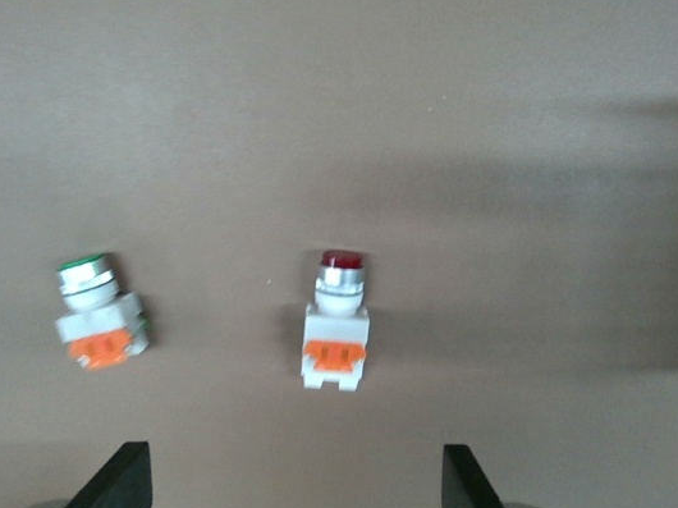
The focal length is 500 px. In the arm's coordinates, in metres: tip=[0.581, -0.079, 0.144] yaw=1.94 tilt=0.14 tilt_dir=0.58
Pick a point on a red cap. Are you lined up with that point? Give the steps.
Red cap: pixel (337, 259)
Going straight down, the gripper lands at: (303, 342)
Offset right in the picture ≈ 0.021 m
Offset up in the picture ≈ 0.046 m
Picture right, in the arm's axes = (cos(yaw), sin(yaw)) = (cos(1.94), sin(1.94)) = (-0.361, 0.933)
Picture up, in the arm's axes = (-sin(yaw), cos(yaw)) = (-0.933, -0.361)
Move = offset right · picture right + offset up · picture up = 0.021 · (-0.361, 0.933) + 0.046 · (-0.933, -0.361) = (-0.050, 0.003) m
New position = tip + move = (0.581, -0.079) + (-0.050, 0.003) = (0.531, -0.076) m
Length of the move = √((-0.050)² + 0.003²) = 0.050 m
Lined up (within 0.02 m)? 0.050 ≥ 0.02, so no
